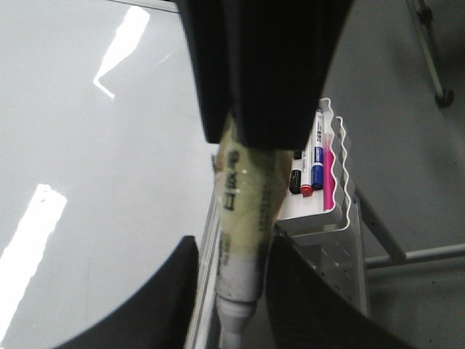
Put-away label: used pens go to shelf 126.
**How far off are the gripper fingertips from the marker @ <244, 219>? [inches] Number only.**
0.8

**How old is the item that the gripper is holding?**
Can't tell from the photo.

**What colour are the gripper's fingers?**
The gripper's fingers are black.

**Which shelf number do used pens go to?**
Shelf 126.

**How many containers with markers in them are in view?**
There is one container with markers in it.

